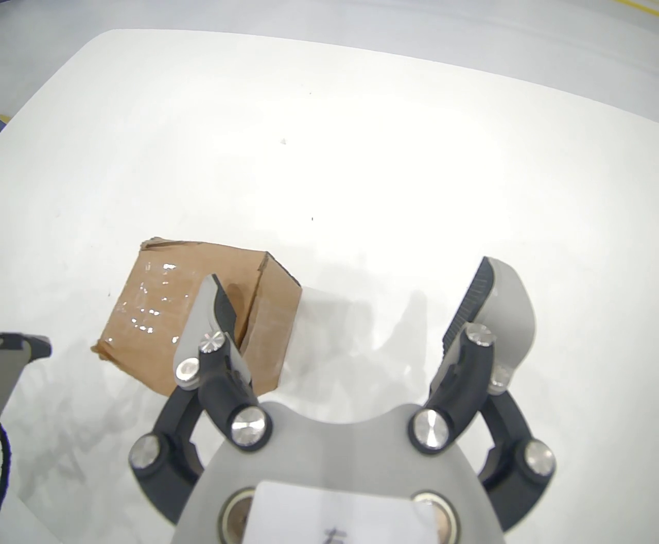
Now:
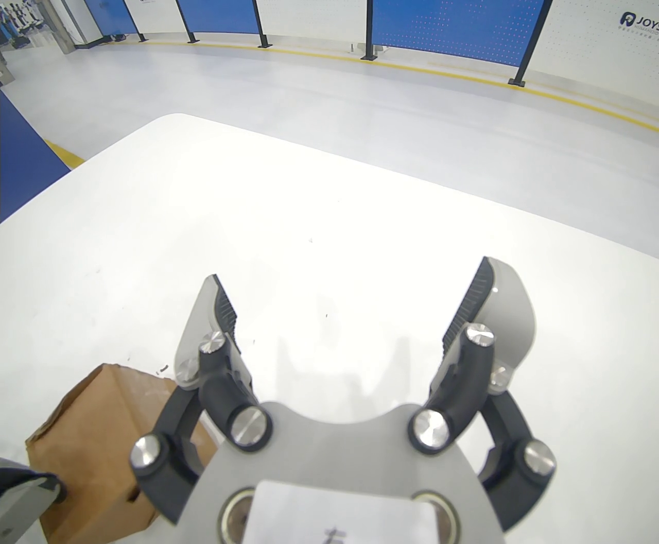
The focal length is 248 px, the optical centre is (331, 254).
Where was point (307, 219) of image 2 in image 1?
[277, 118]
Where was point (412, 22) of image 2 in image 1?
out of view
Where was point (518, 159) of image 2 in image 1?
[513, 52]
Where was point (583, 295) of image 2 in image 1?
[593, 164]
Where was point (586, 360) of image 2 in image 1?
[597, 230]
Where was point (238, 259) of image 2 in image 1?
[205, 174]
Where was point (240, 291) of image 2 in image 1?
[213, 208]
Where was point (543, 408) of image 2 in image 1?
[553, 282]
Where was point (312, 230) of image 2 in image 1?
[285, 129]
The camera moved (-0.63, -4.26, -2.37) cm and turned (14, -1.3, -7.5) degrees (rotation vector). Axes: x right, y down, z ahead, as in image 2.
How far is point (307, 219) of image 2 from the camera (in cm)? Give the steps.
Match in image 1: (277, 118)
Lens distortion: small
Corrected for the turn = (277, 118) rotated by (-14, 1.3, 7.5) degrees = (300, 184)
Parallax in y = 184 − 219 = -35 px
Pixels from centre = 184 − 254 = -70 px
Depth = (focal length × move down − pixels from centre × move ahead) ÷ parallax = (248 × (-4.26) − (-70) × (-2.37)) ÷ (-35) = (-1056.48 − 165.9) ÷ (-35) = -1222.38 ÷ (-35) = 34.9 cm
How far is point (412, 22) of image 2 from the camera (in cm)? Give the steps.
Match in image 1: out of view, so can't triangulate
Estimated depth ≈ 231.6 cm
